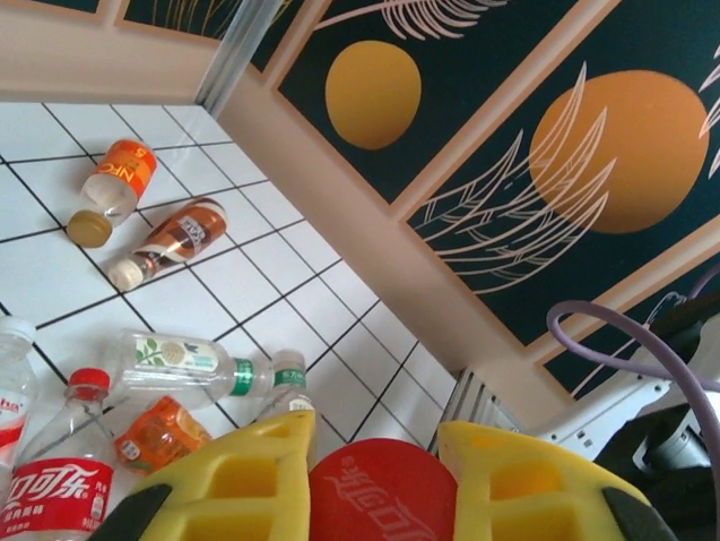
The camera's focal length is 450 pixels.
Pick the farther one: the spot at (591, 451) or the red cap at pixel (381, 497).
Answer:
spot at (591, 451)
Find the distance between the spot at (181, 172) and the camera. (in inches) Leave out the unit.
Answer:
26.7
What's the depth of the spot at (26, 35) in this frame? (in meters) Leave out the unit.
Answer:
0.550
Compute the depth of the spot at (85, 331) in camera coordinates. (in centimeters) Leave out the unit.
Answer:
43.1
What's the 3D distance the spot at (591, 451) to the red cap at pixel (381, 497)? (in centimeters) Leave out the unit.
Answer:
48.3
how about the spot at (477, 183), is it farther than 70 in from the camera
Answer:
no
